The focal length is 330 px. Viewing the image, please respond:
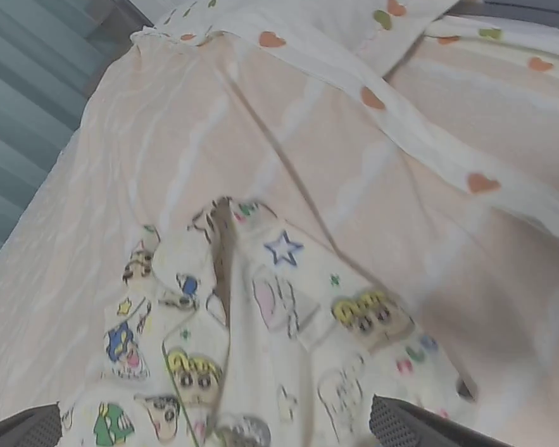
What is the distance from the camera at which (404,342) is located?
7.00 inches

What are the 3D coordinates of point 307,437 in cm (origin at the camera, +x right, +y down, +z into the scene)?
(2.1, 12.3, 17.1)

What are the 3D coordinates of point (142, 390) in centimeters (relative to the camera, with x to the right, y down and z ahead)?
(-11.6, 14.8, 25.1)

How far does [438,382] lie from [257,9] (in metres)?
0.330

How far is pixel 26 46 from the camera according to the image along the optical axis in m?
0.984

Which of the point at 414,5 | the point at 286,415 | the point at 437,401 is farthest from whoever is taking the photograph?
the point at 414,5

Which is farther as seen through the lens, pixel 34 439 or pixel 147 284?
pixel 147 284

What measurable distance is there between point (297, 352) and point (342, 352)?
0.028 m

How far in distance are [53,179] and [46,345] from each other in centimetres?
65.5

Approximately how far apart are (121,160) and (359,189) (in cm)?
27.9

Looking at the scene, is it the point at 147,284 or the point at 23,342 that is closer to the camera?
the point at 147,284

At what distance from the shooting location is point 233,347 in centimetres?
21.3

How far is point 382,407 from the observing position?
0.085 m

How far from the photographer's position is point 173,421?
22.6cm

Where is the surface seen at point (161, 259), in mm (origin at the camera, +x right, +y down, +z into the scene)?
(-89, 27, 236)

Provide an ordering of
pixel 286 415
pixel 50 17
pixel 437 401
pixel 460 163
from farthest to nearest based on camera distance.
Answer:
1. pixel 50 17
2. pixel 460 163
3. pixel 286 415
4. pixel 437 401

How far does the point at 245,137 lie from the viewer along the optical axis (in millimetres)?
259

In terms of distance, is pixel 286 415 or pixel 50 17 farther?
pixel 50 17

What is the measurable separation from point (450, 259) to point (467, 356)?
57 mm

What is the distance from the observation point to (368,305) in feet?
0.642

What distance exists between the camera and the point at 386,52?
30.4 centimetres

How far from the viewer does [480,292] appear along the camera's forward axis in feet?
0.589

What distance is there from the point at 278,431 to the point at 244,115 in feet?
0.757
